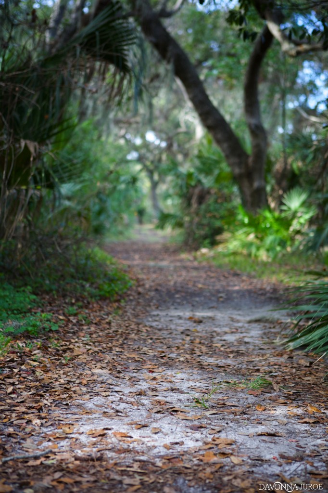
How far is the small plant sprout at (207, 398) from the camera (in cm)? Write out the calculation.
Opposite edges: (196, 405), (217, 385)
Real size ~ 20.9 cm
Size in pixels = sqrt((217 - 196)**2 + (405 - 385)**2) = 29 px
Focal length ~ 450 px
Depth = focal length * real size / size in pixels = 450 * 20.9 / 29 = 324.3 cm
